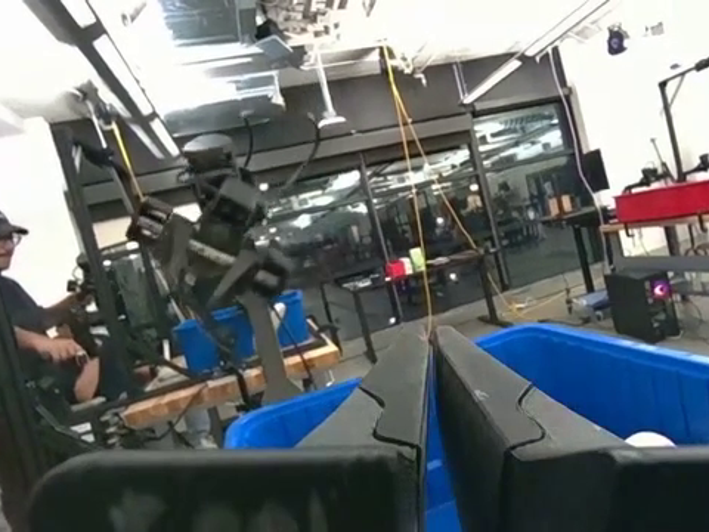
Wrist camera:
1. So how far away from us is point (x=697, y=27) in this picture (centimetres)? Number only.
395.0
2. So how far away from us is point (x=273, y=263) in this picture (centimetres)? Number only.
60.5
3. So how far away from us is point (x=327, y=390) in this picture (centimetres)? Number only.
63.5
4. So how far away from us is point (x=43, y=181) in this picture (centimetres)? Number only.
375.6
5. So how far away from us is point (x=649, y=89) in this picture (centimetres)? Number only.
440.0
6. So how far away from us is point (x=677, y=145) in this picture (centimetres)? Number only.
338.9
